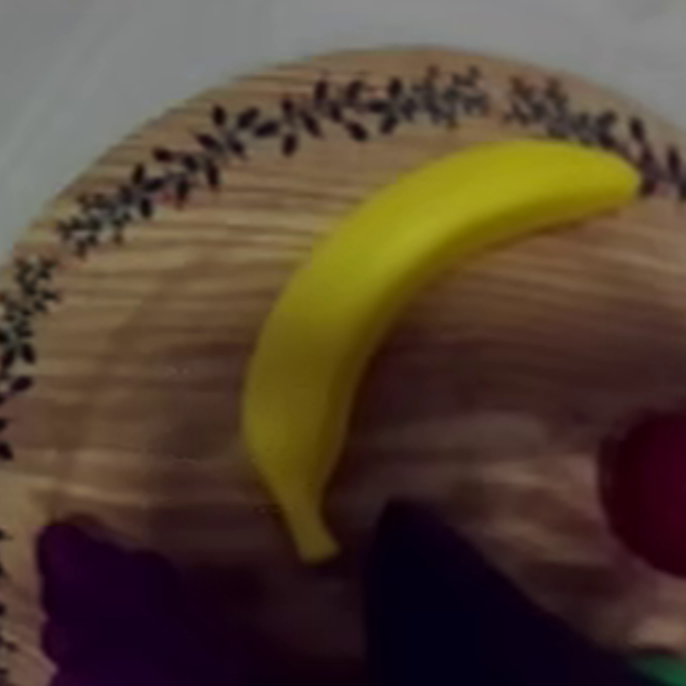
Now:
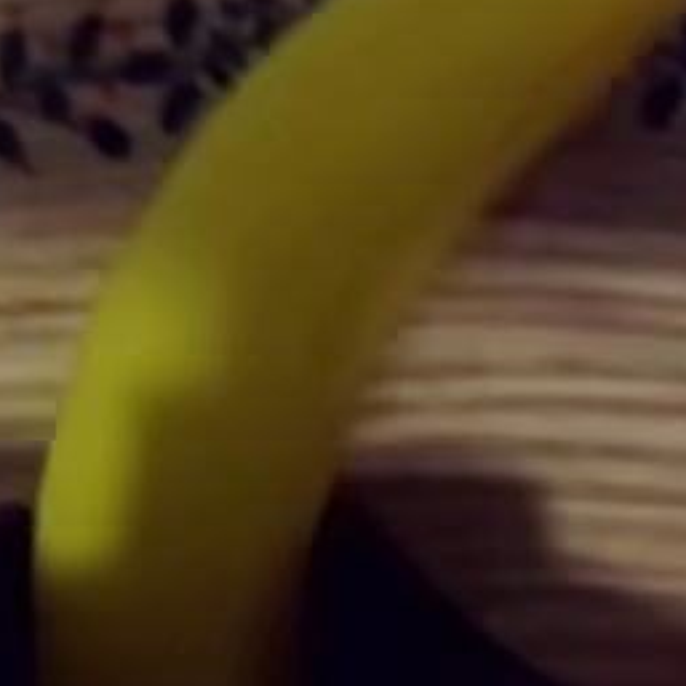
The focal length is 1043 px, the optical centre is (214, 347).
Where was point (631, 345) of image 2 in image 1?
[560, 242]
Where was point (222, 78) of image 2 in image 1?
[408, 117]
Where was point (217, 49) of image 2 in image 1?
[407, 104]
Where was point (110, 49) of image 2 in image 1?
[363, 96]
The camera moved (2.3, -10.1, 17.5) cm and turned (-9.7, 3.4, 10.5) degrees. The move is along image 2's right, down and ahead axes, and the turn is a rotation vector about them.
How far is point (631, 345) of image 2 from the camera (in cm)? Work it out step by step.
Same point in image 1: (560, 242)
Lens distortion: too large to triangulate
Estimated depth ≈ 12.6 cm
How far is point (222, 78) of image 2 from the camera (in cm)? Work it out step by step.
Same point in image 1: (408, 117)
Lens distortion: too large to triangulate
Estimated depth ≈ 13.4 cm
